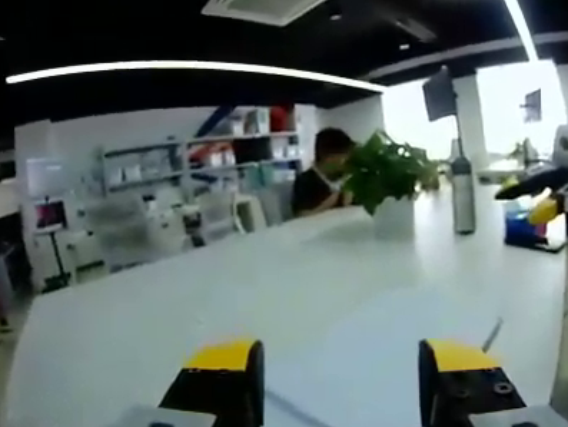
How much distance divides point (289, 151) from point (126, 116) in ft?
11.25

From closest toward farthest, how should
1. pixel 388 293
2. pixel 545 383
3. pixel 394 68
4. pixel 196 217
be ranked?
1. pixel 545 383
2. pixel 388 293
3. pixel 196 217
4. pixel 394 68

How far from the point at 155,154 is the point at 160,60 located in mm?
1967

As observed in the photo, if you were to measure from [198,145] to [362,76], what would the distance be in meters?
3.54

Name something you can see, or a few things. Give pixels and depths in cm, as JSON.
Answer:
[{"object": "white table", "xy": [152, 310], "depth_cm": 63.9}, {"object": "bottle", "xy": [462, 188], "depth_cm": 78.7}, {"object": "potted plant", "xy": [388, 176], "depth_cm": 88.1}]

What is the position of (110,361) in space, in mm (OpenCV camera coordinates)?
(-315, 250, 421)

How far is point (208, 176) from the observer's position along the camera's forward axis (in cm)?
549.2

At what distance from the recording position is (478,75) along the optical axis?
4257 millimetres

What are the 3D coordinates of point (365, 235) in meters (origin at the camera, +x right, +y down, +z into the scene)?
(0.281, 0.077, 1.021)

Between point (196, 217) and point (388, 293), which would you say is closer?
point (388, 293)

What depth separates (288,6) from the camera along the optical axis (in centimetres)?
235.0

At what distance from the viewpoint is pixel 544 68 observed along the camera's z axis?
10.888ft

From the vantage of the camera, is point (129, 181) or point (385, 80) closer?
point (129, 181)

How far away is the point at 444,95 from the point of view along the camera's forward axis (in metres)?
1.96

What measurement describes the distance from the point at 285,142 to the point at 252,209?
3.45m

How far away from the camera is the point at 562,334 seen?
254 millimetres

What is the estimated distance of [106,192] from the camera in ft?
14.51

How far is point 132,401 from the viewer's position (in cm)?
31.7
